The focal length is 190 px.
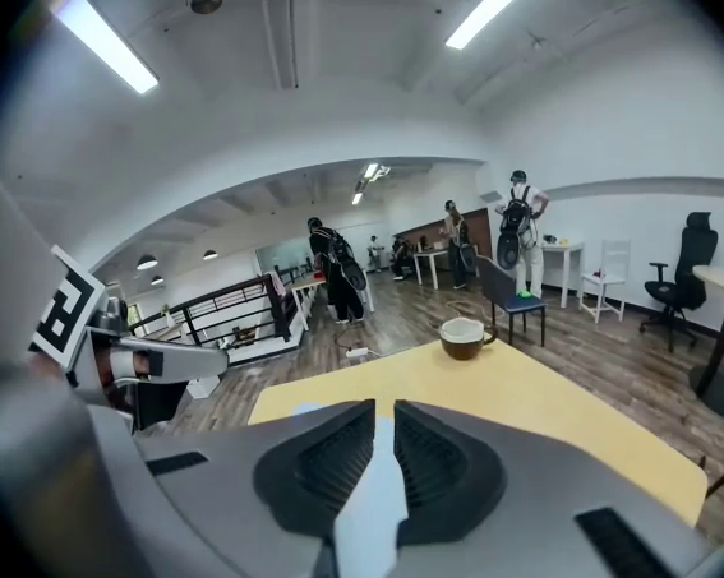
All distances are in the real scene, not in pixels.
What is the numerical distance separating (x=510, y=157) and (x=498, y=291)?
2700 mm

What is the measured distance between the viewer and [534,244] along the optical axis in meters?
1.776

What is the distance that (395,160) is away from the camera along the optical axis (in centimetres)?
243.6

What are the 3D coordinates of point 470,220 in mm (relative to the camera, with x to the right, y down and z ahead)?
(2339, -1561, 3727)

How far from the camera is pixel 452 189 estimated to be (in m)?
3.955

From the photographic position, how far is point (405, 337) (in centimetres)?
208.3

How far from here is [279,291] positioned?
8.266 feet

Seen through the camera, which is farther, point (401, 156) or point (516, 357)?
point (401, 156)

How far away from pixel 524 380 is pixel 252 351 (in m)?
2.995

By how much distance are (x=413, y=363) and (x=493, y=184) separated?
138.76 inches

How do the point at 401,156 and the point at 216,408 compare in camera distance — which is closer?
the point at 216,408

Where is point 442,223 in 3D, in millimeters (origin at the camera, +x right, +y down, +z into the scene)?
(2103, -1770, 4738)

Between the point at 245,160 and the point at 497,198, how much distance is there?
12.535 ft

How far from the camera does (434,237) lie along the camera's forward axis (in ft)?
17.168

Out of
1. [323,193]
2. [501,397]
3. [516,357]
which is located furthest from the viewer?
[323,193]

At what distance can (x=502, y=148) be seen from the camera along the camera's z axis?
89.98 inches

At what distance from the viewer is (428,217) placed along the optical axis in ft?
17.216

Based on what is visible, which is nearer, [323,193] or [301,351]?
[301,351]

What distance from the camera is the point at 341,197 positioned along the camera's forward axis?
6.036 metres

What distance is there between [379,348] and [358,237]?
4.970 meters

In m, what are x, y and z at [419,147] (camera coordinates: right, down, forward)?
(0.767, -2.050, 2.361)

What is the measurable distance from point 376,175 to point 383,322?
3890 millimetres

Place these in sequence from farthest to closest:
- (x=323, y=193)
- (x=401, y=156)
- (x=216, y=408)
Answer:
(x=323, y=193), (x=401, y=156), (x=216, y=408)
